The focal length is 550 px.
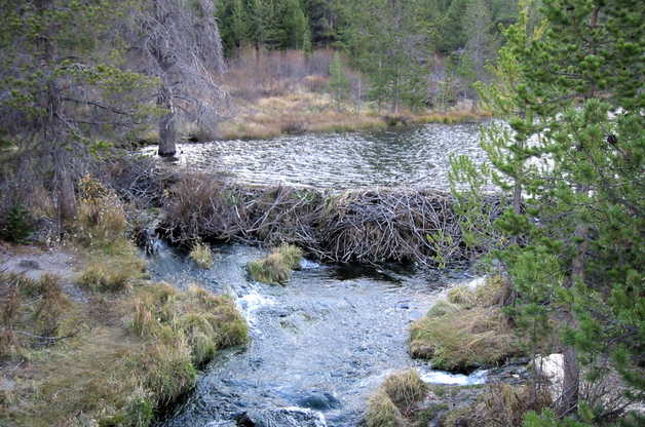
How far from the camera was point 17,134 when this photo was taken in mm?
9883

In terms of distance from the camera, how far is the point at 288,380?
306 inches

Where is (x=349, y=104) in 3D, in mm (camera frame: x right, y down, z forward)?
(2091, -8404, 41969)

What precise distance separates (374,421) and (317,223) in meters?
8.08

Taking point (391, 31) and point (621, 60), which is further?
point (391, 31)

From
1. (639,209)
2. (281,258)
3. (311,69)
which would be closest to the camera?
(639,209)

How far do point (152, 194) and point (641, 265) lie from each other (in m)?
13.7

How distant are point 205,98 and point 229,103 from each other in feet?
4.75

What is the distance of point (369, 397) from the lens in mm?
7051

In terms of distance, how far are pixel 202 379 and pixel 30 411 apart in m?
2.26

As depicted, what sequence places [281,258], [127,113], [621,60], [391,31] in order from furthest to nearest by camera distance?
[391,31]
[281,258]
[127,113]
[621,60]

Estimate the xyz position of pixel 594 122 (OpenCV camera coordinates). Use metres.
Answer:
(2.17, -0.73, 4.36)

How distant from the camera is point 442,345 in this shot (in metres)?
8.52

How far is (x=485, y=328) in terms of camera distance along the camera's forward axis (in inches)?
342

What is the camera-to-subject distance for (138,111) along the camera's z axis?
30.0 feet

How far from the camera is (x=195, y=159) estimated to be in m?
21.8

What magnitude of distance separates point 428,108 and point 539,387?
40.9m

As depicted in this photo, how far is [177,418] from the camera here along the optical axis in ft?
22.4

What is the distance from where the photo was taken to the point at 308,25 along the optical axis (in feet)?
190

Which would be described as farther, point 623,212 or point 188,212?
point 188,212

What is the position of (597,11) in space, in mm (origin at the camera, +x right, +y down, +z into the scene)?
(2588, -1901, 5145)

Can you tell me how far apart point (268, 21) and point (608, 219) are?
5212 centimetres

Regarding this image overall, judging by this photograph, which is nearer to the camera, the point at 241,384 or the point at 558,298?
the point at 558,298
